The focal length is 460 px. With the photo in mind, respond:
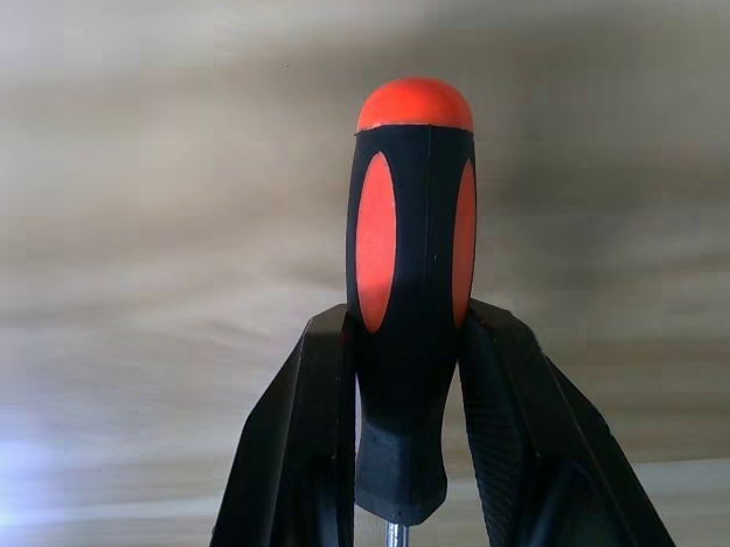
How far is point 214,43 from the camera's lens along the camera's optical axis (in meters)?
0.122

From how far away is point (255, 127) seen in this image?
0.409 feet

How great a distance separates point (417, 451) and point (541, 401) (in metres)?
0.034

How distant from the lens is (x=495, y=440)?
7.0 centimetres

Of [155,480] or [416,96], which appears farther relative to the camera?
[155,480]

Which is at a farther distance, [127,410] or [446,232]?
[127,410]

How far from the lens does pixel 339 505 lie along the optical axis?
2.46 inches

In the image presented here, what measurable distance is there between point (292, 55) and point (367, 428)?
96 millimetres

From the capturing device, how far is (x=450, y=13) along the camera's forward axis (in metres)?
0.119

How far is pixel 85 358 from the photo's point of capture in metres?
0.139

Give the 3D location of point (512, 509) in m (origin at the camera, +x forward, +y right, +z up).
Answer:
(0.065, 0.021, -0.033)

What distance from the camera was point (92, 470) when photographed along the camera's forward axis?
5.78 inches

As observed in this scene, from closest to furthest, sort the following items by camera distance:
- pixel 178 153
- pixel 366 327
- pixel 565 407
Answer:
pixel 565 407, pixel 366 327, pixel 178 153

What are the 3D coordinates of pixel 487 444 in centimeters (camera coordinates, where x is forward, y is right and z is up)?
(7.4, 2.0, -2.8)

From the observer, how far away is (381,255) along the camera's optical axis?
0.080 m

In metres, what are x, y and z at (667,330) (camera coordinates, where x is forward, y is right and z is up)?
(0.128, 0.085, -0.016)

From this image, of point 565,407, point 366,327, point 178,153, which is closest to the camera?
point 565,407

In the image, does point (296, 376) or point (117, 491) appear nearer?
point (296, 376)

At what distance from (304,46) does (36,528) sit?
0.178 m

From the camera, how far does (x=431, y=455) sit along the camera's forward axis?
0.093 m

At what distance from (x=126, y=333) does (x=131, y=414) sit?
0.026 metres

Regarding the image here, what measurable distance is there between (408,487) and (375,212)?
0.184 ft

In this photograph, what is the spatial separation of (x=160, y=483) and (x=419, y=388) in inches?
4.28
